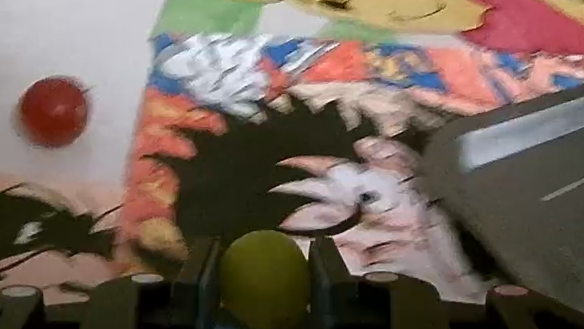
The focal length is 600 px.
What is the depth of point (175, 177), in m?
0.243
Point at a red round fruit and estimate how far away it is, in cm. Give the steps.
Location: (51, 109)
Endpoints: (53, 77), (53, 146)
Apparent span = 146 - 77 = 69 px
Real span ≈ 2.9 cm
Distance from the camera = focal length × real span / apparent span = 600 × 2.9 / 69 = 25.2 cm
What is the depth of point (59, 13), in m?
0.343
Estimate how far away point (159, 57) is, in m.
0.317
